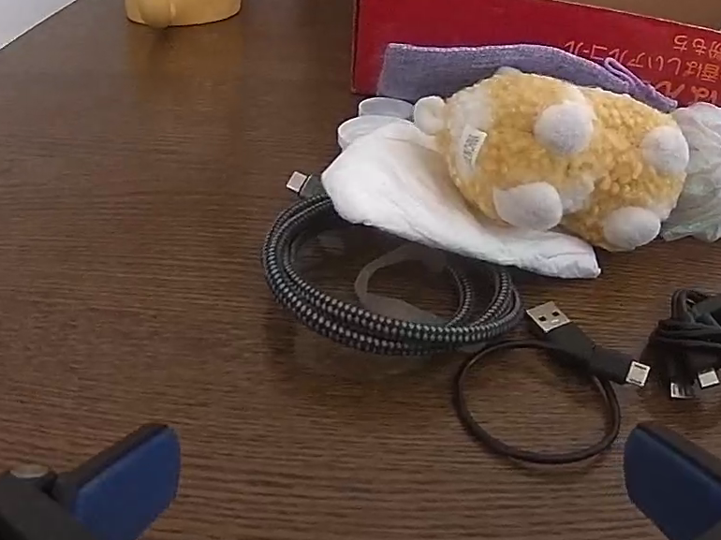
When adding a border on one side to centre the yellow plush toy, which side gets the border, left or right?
right
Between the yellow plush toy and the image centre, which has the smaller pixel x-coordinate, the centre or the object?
the centre
